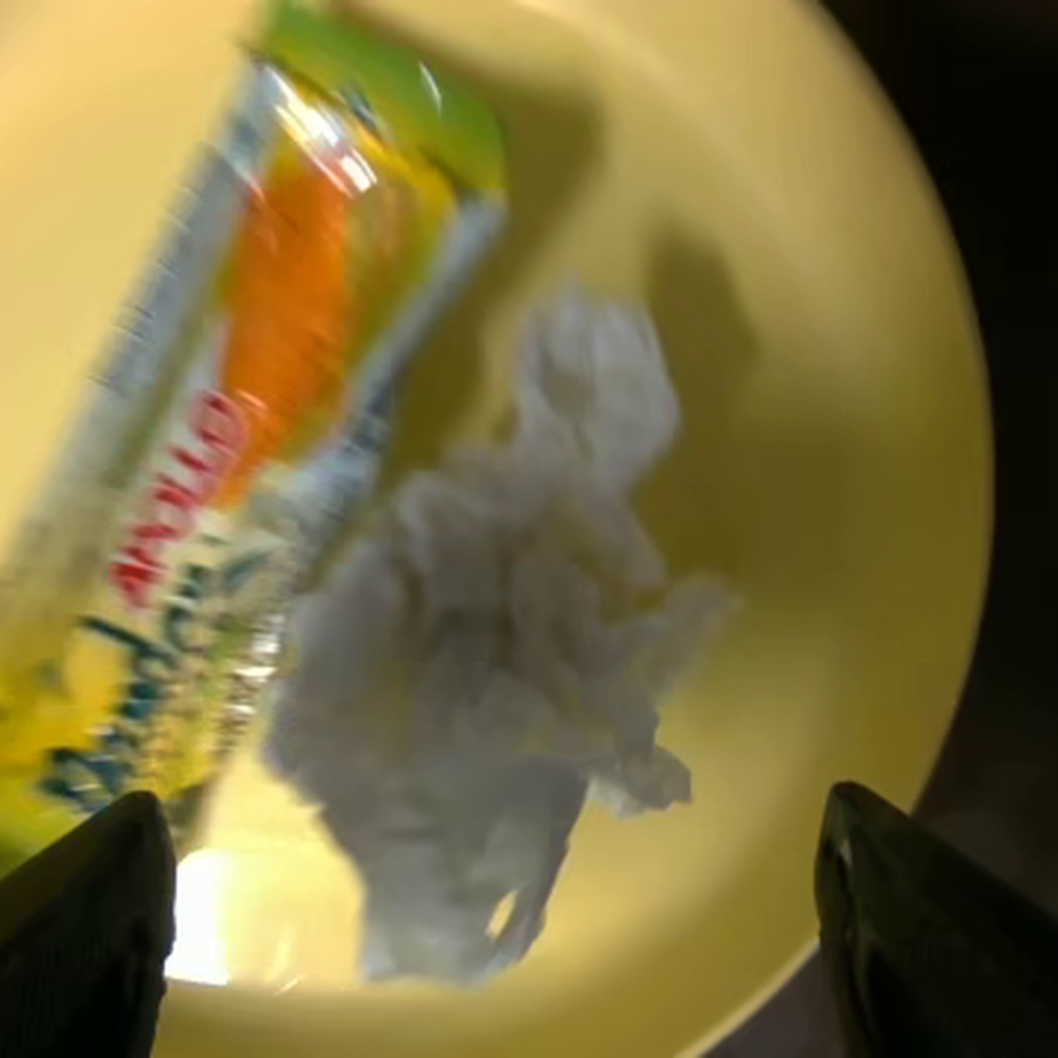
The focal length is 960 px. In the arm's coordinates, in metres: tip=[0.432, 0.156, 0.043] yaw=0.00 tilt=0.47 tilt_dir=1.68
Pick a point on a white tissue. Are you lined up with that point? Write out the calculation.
White tissue: pixel (489, 656)
Spot straight below the gripper: (482, 832)
Error right in the picture ≈ 0.001 m
Error up in the picture ≈ 0.021 m
Picture right, in the arm's axes = (cos(yaw), sin(yaw)) = (cos(0.00), sin(0.00)) = (1.000, 0.000)
Picture up, in the arm's axes = (-sin(yaw), cos(yaw)) = (0.000, 1.000)
Move = error right · picture right + error up · picture up = 0.001 · (1.000, 0.000) + 0.021 · (0.000, 1.000) = (0.001, 0.021) m
Target = tip + move = (0.432, 0.156) + (0.001, 0.021) = (0.433, 0.177) m
Distance to move = √(0.001² + 0.021²) = 0.021 m
Lined up (within 0.02 m)? 0.021 ≥ 0.02, so no
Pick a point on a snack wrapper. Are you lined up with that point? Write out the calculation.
Snack wrapper: pixel (89, 695)
Spot straight below the gripper: (482, 832)
Error right in the picture ≈ -0.058 m
Error up in the picture ≈ 0.012 m
Picture right, in the arm's axes = (cos(yaw), sin(yaw)) = (cos(0.00), sin(0.00)) = (1.000, 0.000)
Picture up, in the arm's axes = (-sin(yaw), cos(yaw)) = (0.000, 1.000)
Move = error right · picture right + error up · picture up = -0.058 · (1.000, 0.000) + 0.012 · (0.000, 1.000) = (-0.058, 0.012) m
Target = tip + move = (0.432, 0.156) + (-0.058, 0.012) = (0.374, 0.168) m
Distance to move = √((-0.058)² + 0.012²) = 0.059 m
Lined up (within 0.02 m)? 0.059 ≥ 0.02, so no
